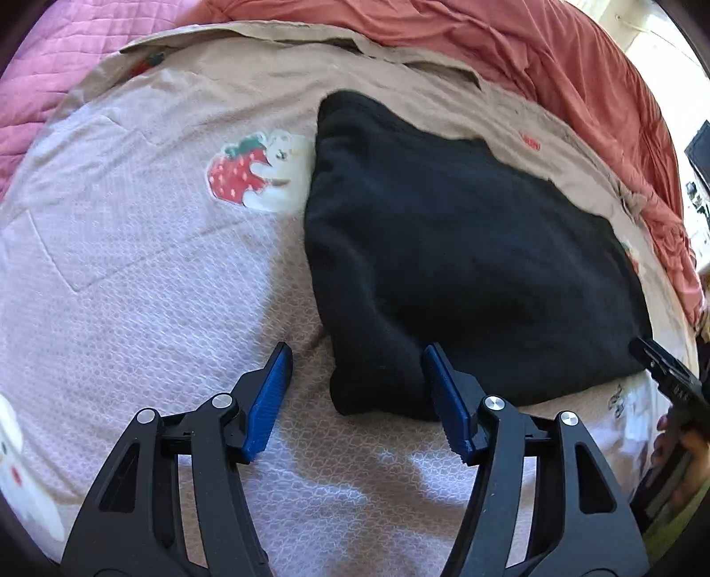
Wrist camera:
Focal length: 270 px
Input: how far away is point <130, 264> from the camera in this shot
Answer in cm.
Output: Looks like 11 centimeters.
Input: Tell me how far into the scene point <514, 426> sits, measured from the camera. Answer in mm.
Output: 60 millimeters.
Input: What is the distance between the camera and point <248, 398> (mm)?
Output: Point <248, 398> sits about 76 millimeters away.
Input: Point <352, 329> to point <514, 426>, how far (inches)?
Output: Straight line: 3 inches.
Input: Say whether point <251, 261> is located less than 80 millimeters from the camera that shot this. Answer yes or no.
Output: No.
